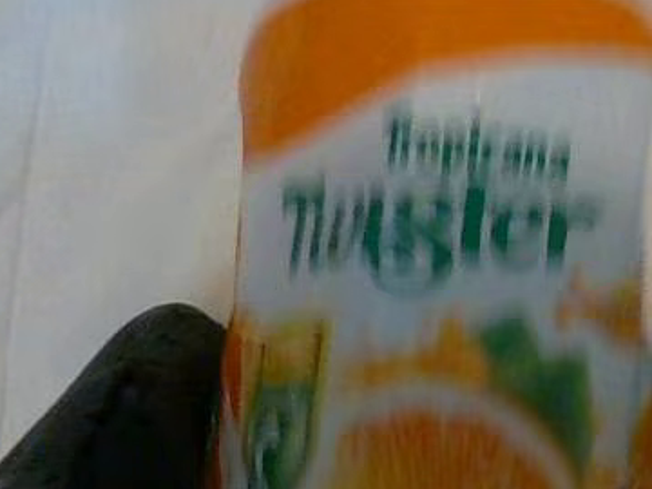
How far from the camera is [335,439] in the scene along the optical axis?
0.067 metres

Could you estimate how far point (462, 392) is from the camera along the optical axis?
67mm

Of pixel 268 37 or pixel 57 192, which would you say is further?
pixel 57 192

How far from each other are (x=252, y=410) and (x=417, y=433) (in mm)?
17

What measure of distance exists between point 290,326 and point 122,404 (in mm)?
18

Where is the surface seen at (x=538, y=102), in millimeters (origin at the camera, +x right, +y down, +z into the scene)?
(22, -15, 76)

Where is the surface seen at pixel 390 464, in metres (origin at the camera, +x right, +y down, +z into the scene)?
(0.006, 0.020, 0.065)

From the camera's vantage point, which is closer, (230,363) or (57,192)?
(230,363)

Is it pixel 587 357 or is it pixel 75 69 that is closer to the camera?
pixel 587 357

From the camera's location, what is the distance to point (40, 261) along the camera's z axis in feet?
0.384

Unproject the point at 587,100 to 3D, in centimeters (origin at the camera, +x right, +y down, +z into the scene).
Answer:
(2.9, -1.6, 7.8)

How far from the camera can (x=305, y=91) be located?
7.9cm

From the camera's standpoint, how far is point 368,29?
0.254 feet

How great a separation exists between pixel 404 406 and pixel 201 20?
0.266ft

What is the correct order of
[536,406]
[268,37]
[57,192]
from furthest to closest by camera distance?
[57,192]
[268,37]
[536,406]

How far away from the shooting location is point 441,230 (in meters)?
0.070

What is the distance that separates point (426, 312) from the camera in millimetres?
68

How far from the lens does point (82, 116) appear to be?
0.123 metres

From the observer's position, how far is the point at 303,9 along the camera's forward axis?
0.084 meters

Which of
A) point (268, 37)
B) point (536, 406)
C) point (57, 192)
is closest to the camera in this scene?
point (536, 406)

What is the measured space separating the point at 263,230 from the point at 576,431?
0.038 metres
